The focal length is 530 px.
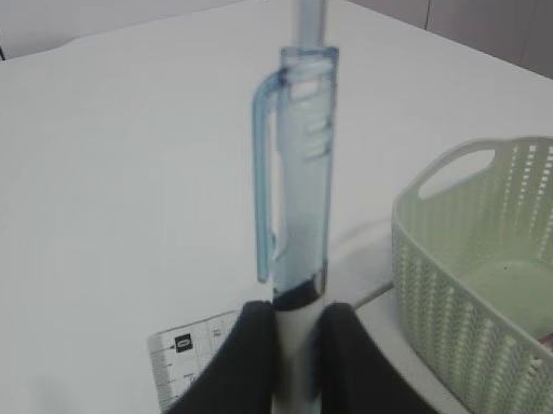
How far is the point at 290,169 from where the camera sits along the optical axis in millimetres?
96

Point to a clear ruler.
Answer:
[188,353]

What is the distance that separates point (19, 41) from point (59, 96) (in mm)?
185

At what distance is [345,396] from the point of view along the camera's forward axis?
0.286 ft

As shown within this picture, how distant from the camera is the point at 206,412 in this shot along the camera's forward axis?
0.251 feet

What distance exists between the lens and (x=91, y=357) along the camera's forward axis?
12.60 inches

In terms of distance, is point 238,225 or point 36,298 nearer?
point 36,298

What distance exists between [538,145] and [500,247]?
76 millimetres

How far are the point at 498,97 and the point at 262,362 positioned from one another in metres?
0.549

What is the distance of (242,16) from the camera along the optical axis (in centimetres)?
79.2

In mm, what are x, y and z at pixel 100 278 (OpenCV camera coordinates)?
(-121, 49, 371)

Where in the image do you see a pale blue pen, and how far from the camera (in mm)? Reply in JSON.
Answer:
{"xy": [298, 177], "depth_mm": 96}

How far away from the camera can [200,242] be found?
397mm

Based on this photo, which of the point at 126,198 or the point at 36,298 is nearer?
the point at 36,298

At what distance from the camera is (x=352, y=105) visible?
563 millimetres

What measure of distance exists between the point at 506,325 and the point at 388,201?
21.8 centimetres

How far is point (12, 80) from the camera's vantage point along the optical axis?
24.74 inches

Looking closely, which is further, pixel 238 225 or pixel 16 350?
pixel 238 225

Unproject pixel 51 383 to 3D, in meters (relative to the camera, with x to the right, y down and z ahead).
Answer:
(-0.127, 0.100, 0.307)
